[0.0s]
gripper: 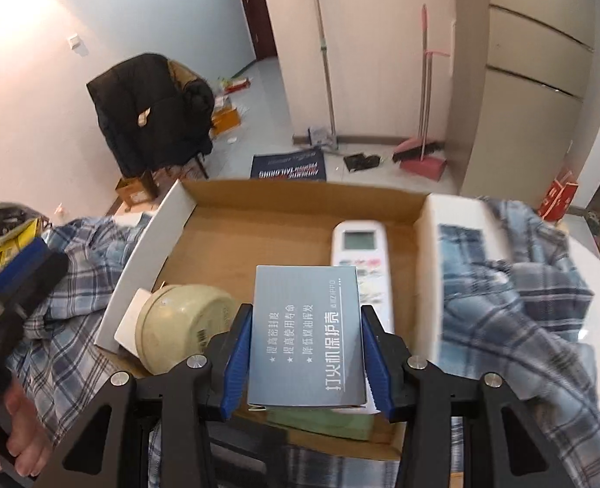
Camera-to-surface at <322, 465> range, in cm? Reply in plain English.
The camera is 12.9 cm from the surface at <322, 465>.
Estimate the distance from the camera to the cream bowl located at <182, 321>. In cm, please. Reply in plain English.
The depth is 12.8 cm.
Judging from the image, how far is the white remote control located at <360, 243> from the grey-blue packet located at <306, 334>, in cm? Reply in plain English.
That's roughly 10.7 cm.
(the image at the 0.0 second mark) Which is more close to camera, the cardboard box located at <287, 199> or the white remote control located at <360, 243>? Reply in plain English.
Pretty sure it's the white remote control.
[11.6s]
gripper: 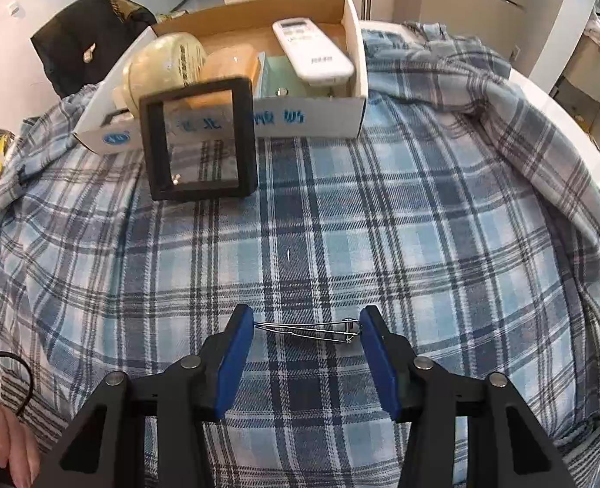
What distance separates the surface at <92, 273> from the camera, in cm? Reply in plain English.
Looks like 15.0 cm.
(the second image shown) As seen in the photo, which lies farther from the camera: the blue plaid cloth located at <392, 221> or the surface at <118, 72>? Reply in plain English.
I'd go with the surface at <118, 72>.
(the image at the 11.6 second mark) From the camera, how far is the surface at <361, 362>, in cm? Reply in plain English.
The surface at <361, 362> sits about 12.2 cm away.
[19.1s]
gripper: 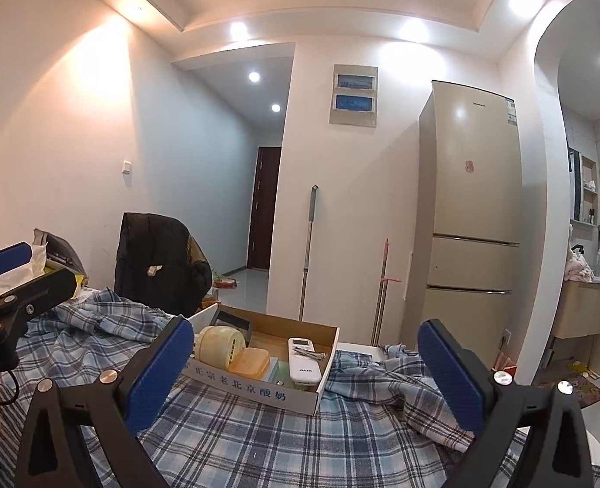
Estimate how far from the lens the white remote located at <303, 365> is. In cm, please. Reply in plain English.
Roughly 33.2 cm.
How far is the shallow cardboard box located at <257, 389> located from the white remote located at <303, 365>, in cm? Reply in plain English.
About 7.6 cm, straight-line.
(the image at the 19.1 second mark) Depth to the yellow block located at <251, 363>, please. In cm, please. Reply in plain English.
Depth: 30.6 cm.
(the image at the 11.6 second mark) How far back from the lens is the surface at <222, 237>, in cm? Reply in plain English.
I'd say 15.3 cm.
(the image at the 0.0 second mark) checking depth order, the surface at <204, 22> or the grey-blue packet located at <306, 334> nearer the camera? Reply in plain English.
The grey-blue packet located at <306, 334>, I think.
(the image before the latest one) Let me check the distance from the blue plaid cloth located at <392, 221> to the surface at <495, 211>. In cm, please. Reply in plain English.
7.8 cm or so.
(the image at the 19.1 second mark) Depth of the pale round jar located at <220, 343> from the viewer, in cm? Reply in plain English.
The pale round jar located at <220, 343> sits about 30.7 cm away.
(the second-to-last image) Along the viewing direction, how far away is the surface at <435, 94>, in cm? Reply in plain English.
17.0 cm or so.
